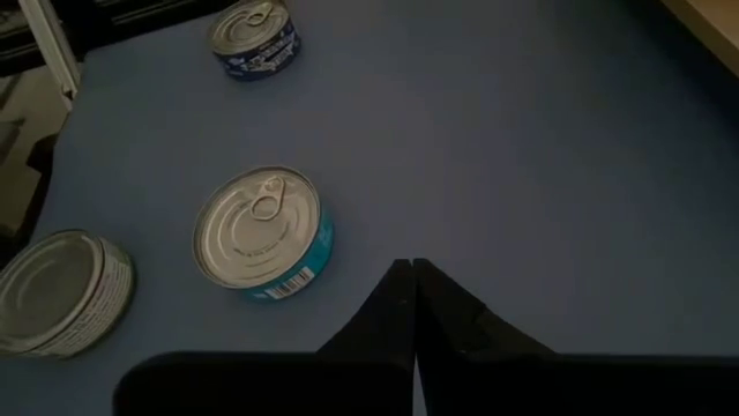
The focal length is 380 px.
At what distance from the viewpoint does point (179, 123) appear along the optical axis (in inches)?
13.98

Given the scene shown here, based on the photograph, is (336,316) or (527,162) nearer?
(336,316)

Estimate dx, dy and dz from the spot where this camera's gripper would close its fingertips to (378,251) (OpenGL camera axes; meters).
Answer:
(-0.006, -0.008, -0.137)

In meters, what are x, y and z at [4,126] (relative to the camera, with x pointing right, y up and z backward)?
(-0.412, 0.093, -0.417)

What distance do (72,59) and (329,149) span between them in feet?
1.115

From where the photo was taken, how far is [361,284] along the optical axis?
0.237m

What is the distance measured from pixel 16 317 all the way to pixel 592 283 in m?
0.354

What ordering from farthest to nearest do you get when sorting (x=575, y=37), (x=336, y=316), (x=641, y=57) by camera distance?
(x=575, y=37) > (x=641, y=57) > (x=336, y=316)

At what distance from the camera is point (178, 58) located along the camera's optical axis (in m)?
0.412

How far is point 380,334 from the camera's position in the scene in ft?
0.205

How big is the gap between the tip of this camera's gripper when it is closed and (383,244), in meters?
0.138

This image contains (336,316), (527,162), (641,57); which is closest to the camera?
(336,316)

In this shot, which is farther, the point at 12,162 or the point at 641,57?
the point at 12,162

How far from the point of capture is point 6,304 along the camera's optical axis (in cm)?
24.4

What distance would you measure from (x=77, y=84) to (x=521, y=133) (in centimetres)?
46.6

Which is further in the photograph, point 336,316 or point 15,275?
point 15,275

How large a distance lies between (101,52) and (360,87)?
0.353 metres

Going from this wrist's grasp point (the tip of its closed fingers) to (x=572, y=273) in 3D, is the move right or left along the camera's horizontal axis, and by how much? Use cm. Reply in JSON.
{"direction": "right", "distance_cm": 10.4}

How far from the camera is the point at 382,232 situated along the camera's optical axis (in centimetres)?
25.1

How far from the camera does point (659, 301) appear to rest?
19.7 cm

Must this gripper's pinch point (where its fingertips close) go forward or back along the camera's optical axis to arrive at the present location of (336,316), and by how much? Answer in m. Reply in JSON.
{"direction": "forward", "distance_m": 0.121}

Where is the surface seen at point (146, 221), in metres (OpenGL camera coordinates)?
(-0.183, -0.009, -0.302)

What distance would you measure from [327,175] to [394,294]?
214 mm

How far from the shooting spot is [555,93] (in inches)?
10.95

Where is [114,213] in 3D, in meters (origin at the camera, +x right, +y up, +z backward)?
(-0.216, -0.003, -0.314)

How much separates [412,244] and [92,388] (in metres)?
0.227

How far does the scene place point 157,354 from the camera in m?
0.242
